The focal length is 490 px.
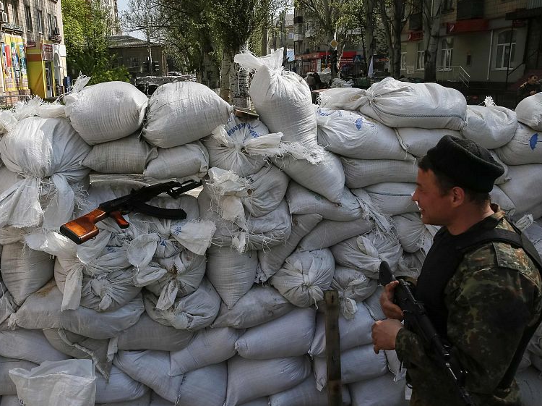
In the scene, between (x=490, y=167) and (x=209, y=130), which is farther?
(x=209, y=130)

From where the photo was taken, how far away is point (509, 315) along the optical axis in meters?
1.35

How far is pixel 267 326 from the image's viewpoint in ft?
8.44

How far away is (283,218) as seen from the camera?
247cm

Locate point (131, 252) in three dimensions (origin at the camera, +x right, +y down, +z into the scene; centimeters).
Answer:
(-65, 23, 227)

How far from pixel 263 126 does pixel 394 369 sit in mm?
1514

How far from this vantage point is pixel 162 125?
7.35 ft

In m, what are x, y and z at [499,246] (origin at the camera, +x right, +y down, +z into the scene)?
(0.69, 0.13, 1.46)

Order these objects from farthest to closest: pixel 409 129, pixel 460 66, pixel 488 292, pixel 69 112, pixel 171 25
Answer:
1. pixel 460 66
2. pixel 171 25
3. pixel 409 129
4. pixel 69 112
5. pixel 488 292

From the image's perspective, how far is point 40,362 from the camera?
237 centimetres

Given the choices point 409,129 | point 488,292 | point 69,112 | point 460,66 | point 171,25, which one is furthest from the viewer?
point 460,66

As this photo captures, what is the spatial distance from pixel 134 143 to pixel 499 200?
197 centimetres

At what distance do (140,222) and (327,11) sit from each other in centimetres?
2549

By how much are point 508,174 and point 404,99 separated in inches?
29.7

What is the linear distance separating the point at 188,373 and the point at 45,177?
122cm

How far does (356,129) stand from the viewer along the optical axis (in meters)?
2.63

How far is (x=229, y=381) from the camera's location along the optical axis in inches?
103

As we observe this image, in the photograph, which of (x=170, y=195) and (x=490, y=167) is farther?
(x=170, y=195)

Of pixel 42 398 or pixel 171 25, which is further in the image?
pixel 171 25

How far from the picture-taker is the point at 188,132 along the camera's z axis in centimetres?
228

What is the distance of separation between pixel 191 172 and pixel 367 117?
1.09m

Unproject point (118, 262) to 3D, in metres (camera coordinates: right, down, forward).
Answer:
(-0.71, 0.28, 2.26)

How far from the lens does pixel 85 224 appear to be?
210 centimetres
